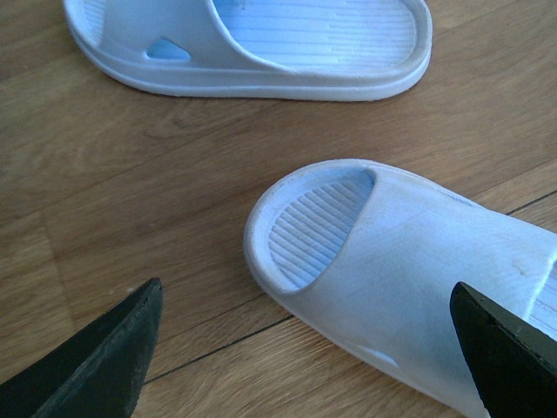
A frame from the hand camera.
What distance is the spot at pixel [17, 139] from the camera at?
A. 22.0 cm B. 15.7 cm C. 11.2 cm D. 30.9 cm
Answer:
A
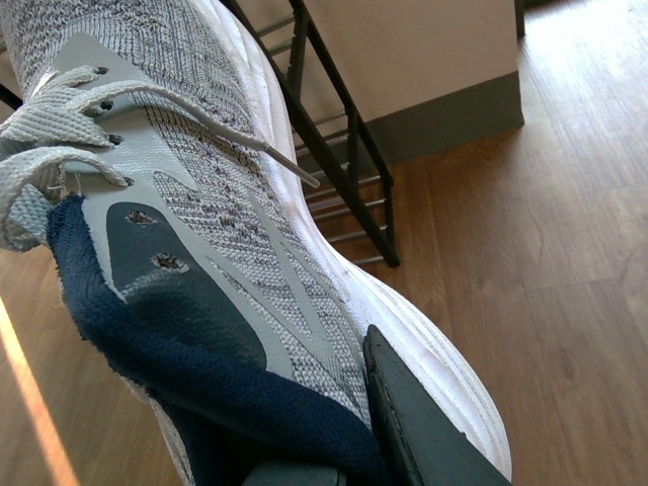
What distance is the spot at pixel [166, 254] from the camera at?
A. 13.8 cm B. 6.8 cm
Answer:
B
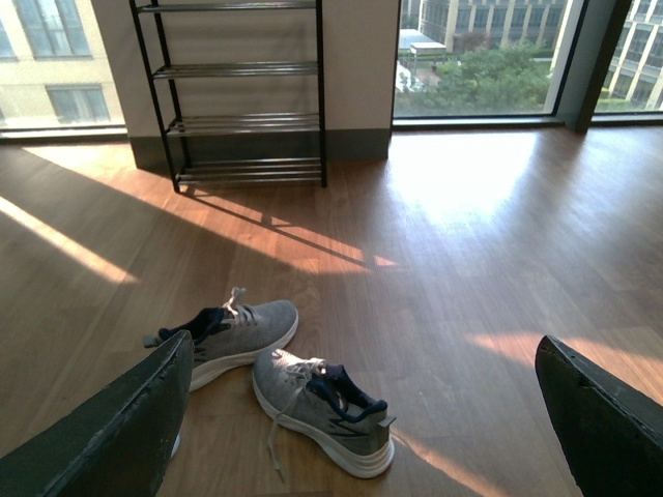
What distance is the spot at pixel [130, 230] from the camera at?
A. 521.8 cm B. 107.8 cm C. 182.4 cm D. 308.5 cm
Answer:
B
